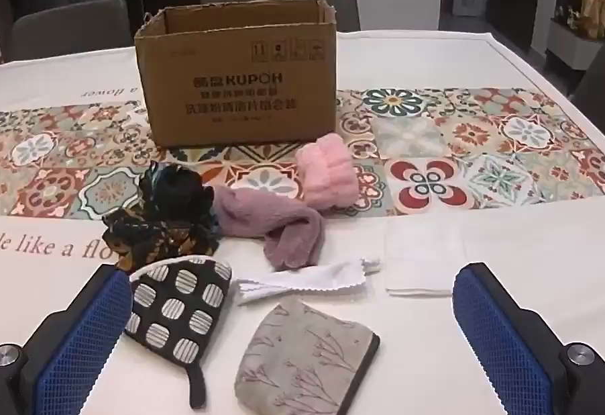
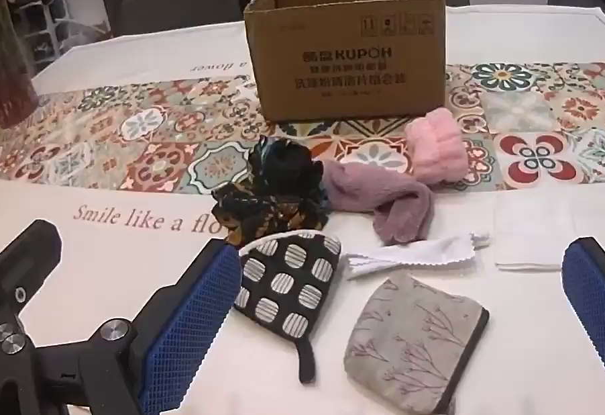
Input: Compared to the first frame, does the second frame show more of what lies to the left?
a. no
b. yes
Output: b
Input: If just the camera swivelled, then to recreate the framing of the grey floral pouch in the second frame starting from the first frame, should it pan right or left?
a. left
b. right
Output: a
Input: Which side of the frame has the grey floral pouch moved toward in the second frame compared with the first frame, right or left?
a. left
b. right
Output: b
